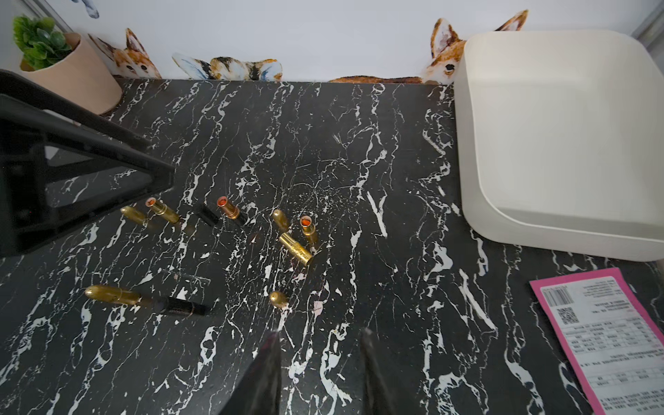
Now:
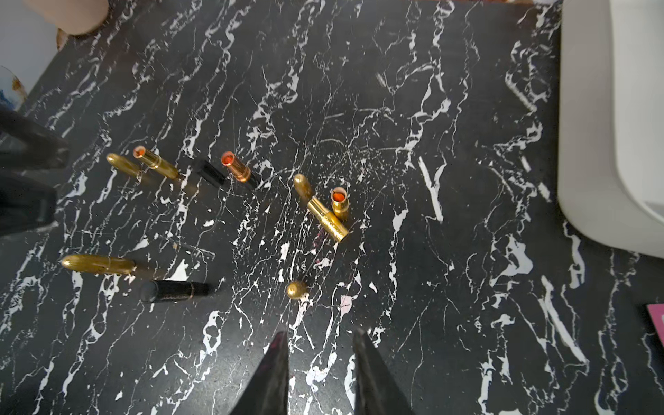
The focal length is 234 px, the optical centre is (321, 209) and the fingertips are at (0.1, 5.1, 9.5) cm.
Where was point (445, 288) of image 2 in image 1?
[392, 286]
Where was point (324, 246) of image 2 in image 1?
[299, 264]
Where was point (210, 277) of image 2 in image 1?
[206, 299]
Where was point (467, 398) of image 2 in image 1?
[414, 369]
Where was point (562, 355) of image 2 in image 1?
[479, 326]
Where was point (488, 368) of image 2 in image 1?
[428, 343]
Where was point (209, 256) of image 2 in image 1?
[205, 282]
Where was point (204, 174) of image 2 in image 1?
[202, 215]
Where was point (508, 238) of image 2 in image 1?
[434, 244]
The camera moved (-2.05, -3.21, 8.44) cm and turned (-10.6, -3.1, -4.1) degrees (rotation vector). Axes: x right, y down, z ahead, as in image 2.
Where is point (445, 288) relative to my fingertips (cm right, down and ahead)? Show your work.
Same point in image 1: (392, 286)
Lens distortion: small
Without the rotation = (392, 286) rotated by (10.6, 3.1, 4.1) degrees = (399, 246)
Shift in x = 399 - 445 = -46 px
Pixels from centre = 399 - 321 = 78 px
Depth = (focal length * move right - pixels from centre * move ahead) / shift = (234 * (-2.05) - 78 * 8.44) / (-46) = (-479.7 - 658.32) / (-46) = -1138.02 / (-46) = 24.7 cm
Right of the camera ≈ 13.1 cm
Down from the camera ≈ 7.8 cm
Offset = (right, down, depth) - fingertips = (13.1, 7.8, 24.7) - (0.1, 5.1, 9.5) = (13.0, 2.7, 15.2) cm
Would closing now pinch that exact spot? no
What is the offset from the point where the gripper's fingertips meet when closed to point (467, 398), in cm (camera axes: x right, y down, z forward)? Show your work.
Same point in image 1: (414, 369)
Lens distortion: small
Without the rotation = (414, 369) rotated by (10.6, 3.1, 4.1) degrees = (409, 320)
Shift in y = 320 - 398 = -78 px
Pixels from centre = 320 - 209 = 111 px
Depth = (focal length * move down - pixels from centre * move ahead) / shift = (234 * (-3.21) - 111 * 8.44) / (-78) = (-751.14 - 936.84) / (-78) = -1687.98 / (-78) = 21.6 cm
Right of the camera ≈ 13.5 cm
Down from the camera ≈ 16.3 cm
Offset = (right, down, depth) - fingertips = (13.5, 16.3, 21.6) - (0.1, 5.1, 9.5) = (13.4, 11.2, 12.1) cm
Would closing now pinch that exact spot? no
